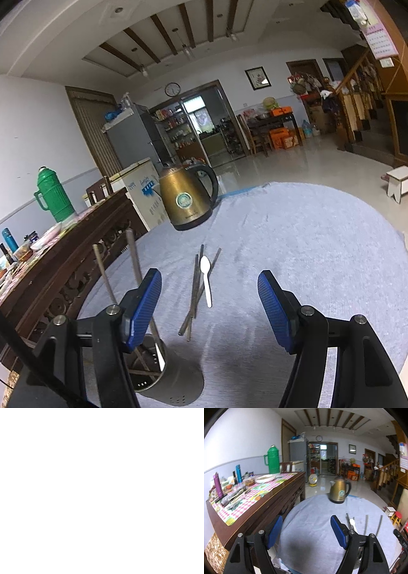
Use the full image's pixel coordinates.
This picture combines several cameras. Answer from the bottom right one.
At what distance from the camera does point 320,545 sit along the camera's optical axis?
1.031 feet

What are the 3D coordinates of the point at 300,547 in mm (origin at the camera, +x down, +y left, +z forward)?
(244, 25, 310)

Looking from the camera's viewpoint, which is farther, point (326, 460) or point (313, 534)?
point (326, 460)

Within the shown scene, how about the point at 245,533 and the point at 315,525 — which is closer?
the point at 245,533

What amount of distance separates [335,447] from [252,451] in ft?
14.044

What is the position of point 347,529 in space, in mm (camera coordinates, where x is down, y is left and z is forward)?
(39, -48, 76)

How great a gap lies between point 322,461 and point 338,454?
1151mm

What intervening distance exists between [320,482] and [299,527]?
110.98 inches

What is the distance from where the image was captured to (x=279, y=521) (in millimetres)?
97

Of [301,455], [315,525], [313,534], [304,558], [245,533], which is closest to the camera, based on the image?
[245,533]

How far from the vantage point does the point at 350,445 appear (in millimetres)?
3294

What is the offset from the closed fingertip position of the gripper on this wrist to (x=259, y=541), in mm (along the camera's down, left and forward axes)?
(10, 44, -74)

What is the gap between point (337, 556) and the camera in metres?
0.248

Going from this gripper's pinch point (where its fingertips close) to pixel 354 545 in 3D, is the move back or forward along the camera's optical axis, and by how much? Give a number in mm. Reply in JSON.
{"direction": "back", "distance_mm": 78}

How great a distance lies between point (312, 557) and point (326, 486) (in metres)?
2.654

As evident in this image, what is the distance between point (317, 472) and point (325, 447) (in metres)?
1.751

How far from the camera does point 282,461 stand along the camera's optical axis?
90.06 inches

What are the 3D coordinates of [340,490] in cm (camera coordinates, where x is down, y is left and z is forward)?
(-4.5, -28.4, 59.2)

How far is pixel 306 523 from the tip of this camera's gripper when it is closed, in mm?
354

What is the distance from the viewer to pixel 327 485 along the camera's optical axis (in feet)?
9.288

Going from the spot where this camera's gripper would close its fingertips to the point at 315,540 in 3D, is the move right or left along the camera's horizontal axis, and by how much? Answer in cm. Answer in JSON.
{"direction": "right", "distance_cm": 4.8}

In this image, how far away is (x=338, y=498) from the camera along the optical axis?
2.021 ft

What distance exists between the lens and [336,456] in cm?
387.8

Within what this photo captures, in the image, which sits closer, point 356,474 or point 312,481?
point 312,481

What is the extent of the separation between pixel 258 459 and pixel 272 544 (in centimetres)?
170.7

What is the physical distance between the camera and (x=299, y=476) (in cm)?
72.6

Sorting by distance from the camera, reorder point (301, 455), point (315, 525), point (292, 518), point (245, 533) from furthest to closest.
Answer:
point (301, 455) > point (292, 518) > point (315, 525) > point (245, 533)
